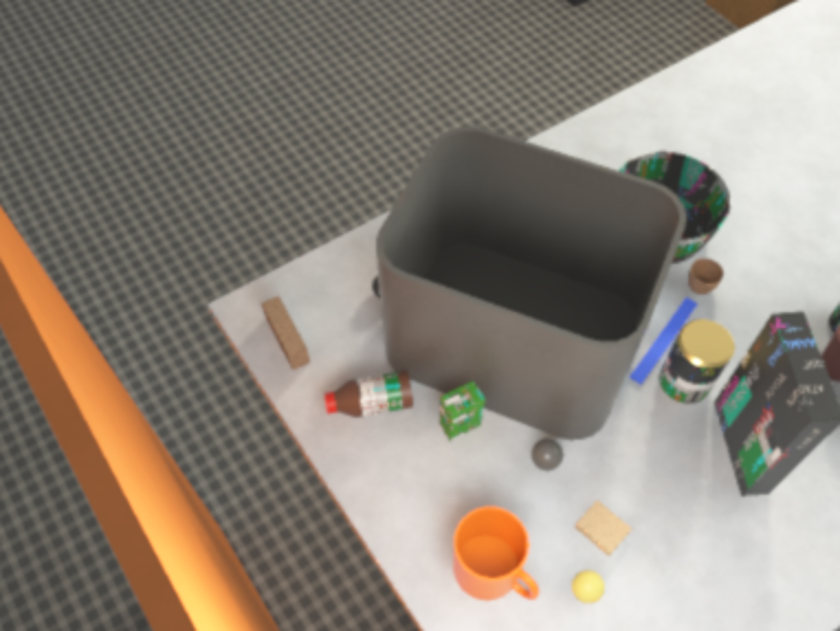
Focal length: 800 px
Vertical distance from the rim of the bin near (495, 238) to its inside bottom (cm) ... 23.3 centimetres
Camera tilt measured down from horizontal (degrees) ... 56°
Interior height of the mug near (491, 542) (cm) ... 9.4 centimetres
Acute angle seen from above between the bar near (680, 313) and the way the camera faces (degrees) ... 38°
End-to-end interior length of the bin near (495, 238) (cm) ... 31.9 centimetres
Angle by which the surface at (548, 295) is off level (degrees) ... 0°
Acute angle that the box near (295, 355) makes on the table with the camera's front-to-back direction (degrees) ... 27°
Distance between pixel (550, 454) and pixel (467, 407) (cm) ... 12.4 centimetres
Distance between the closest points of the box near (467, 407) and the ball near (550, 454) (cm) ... 7.8 centimetres
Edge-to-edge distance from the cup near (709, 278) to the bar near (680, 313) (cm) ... 1.5 centimetres
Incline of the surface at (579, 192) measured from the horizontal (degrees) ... 90°
